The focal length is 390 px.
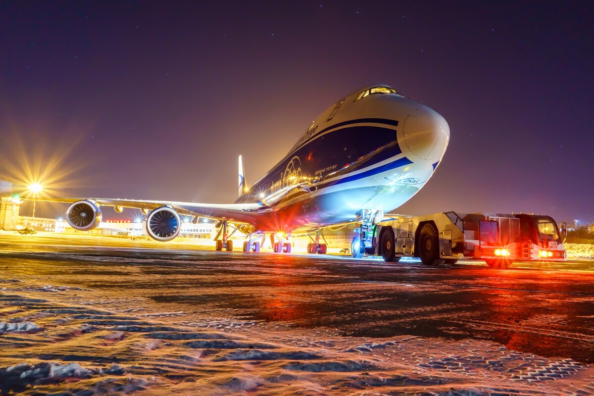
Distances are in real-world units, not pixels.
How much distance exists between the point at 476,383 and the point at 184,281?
4.86 m

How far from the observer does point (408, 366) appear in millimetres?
1963

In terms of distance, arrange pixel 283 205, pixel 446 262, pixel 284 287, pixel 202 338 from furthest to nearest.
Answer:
pixel 283 205 → pixel 446 262 → pixel 284 287 → pixel 202 338

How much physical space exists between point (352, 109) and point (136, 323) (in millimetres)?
13755

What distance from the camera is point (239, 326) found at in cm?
282

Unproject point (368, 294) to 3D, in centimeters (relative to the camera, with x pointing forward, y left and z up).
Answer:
(499, -92, -124)

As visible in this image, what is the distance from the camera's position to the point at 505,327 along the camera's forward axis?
3.13 metres

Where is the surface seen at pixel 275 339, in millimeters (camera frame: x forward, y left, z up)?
(2471, 137, -902)

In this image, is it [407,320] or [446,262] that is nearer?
[407,320]

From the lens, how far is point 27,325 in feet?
8.02

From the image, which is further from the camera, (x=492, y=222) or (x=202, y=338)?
(x=492, y=222)

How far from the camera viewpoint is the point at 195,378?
1.67 meters

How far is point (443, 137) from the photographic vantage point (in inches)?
539

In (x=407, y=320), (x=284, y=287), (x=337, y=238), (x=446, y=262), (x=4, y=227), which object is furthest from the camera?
(x=4, y=227)

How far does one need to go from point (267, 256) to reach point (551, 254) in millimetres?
10917

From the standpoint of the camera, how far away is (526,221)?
1368 centimetres

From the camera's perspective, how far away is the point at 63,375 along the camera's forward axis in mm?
1611

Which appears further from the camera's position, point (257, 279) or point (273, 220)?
point (273, 220)

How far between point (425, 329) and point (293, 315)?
1.10m

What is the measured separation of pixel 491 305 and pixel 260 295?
8.78ft

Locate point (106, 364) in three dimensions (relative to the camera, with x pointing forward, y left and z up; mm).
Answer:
(1776, 876, -765)

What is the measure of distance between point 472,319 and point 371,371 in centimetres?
207

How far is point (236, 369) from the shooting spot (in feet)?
5.96
